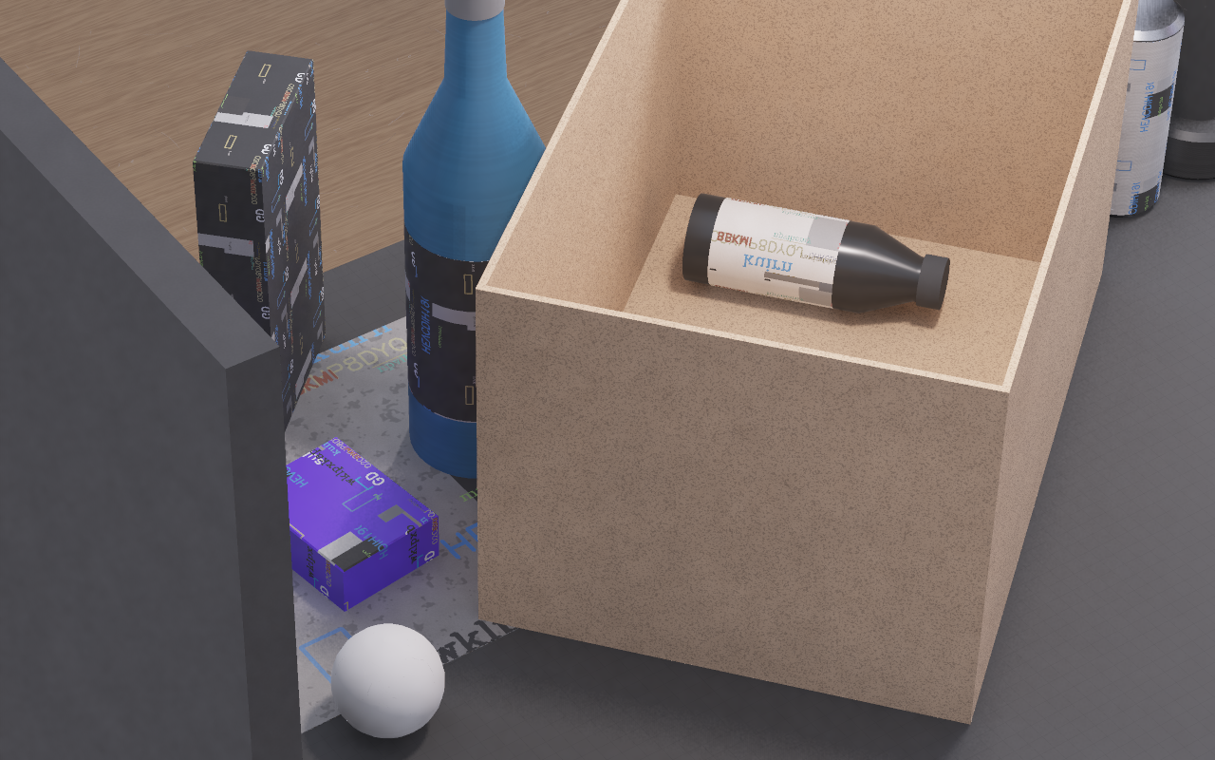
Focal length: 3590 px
farther from lens, the ball at <387, 681> or the bottle at <807, 257>: The bottle
the box at <354, 525> z distance from camera: 6.1 feet
foreground pick, the spot at <750, 76> vs the spot at <115, 448>: The spot at <115, 448>
sensor-to-spot at <840, 239> distance: 6.6 feet
which nearer the spot at <676, 256> or the spot at <534, 449>: The spot at <534, 449>
range to the spot at <185, 625>: 4.1 feet
